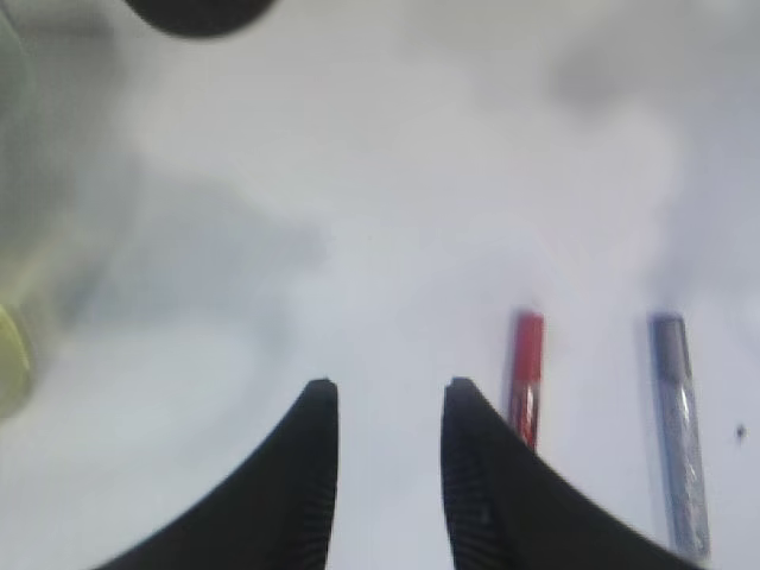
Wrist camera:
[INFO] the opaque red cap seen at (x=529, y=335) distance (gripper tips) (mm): 168
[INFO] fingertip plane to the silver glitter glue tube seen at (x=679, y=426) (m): 0.13
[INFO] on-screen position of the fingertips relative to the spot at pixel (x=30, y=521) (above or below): above
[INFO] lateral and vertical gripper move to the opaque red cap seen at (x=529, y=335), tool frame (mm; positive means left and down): (-67, 56)
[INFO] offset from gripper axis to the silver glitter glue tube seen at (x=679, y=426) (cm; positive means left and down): (-14, 10)
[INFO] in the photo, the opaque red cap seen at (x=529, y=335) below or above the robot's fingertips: above
